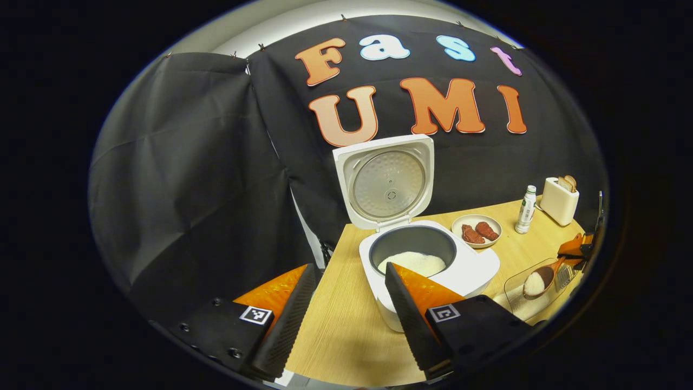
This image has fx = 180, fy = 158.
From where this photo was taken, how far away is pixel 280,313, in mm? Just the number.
68
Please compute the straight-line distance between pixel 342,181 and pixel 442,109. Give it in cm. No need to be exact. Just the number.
57
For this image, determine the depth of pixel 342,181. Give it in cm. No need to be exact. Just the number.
37
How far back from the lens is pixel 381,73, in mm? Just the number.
569
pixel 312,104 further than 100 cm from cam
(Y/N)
N
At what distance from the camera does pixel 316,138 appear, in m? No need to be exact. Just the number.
0.85
